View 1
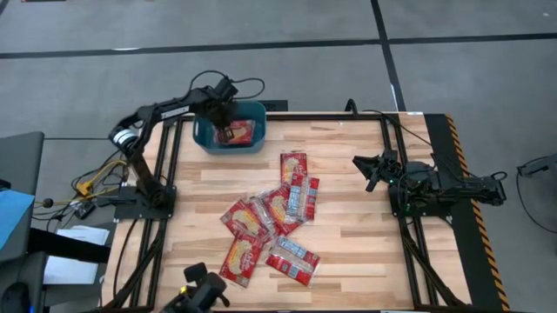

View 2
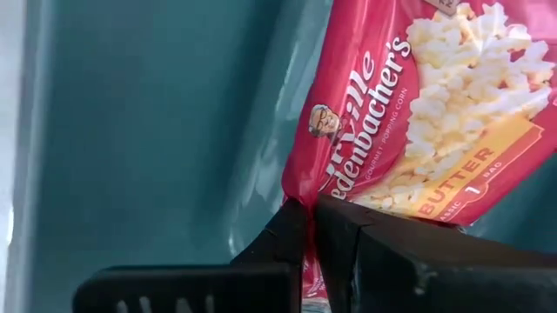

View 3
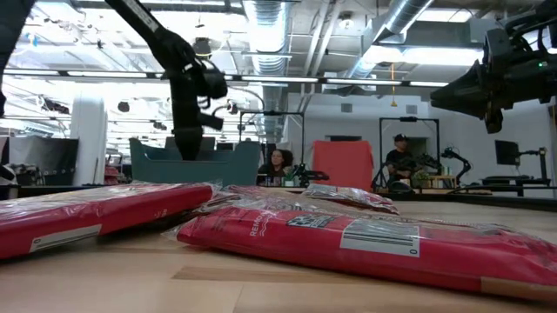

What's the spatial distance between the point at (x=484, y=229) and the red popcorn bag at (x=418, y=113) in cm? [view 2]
~10.8cm.
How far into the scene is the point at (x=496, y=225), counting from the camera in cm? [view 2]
~16.0cm.
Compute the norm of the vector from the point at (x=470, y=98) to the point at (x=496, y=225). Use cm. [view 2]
~10.1cm.
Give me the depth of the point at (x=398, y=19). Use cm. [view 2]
~9.3cm.
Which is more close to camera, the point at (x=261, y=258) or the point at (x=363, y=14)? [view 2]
The point at (x=261, y=258).
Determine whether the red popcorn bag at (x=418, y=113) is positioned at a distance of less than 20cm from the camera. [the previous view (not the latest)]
Yes.
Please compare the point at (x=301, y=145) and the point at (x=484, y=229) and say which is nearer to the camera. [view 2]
The point at (x=301, y=145).
